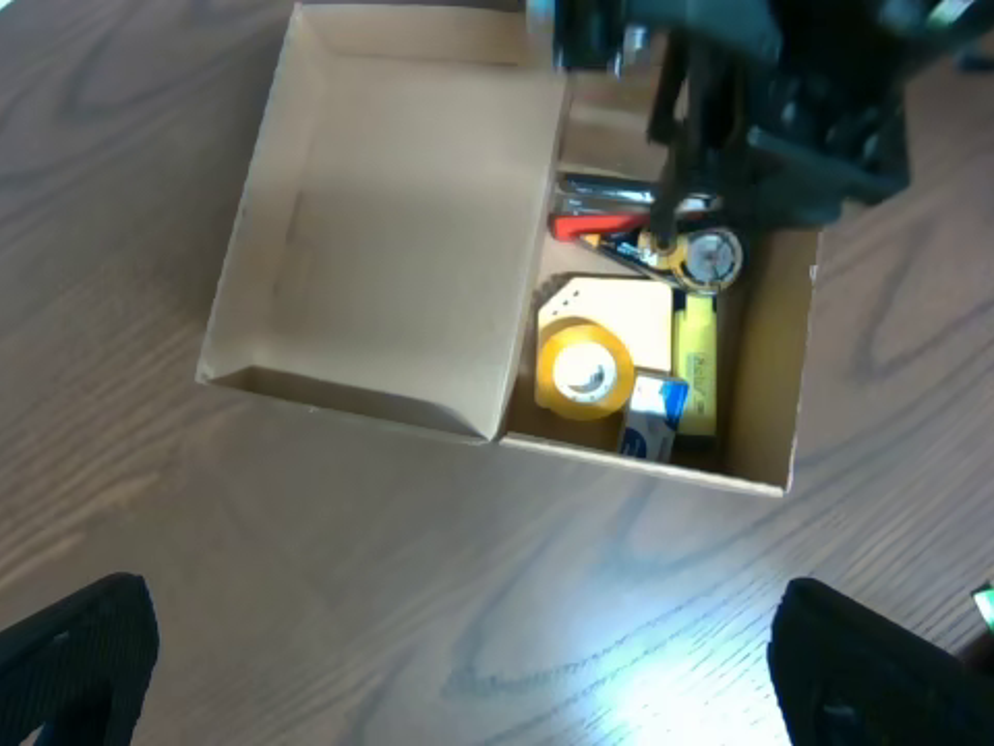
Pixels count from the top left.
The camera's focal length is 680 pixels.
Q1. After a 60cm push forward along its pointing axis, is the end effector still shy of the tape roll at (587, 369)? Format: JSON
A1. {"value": false}

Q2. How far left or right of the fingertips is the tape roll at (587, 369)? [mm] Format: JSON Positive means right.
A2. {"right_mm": 77}

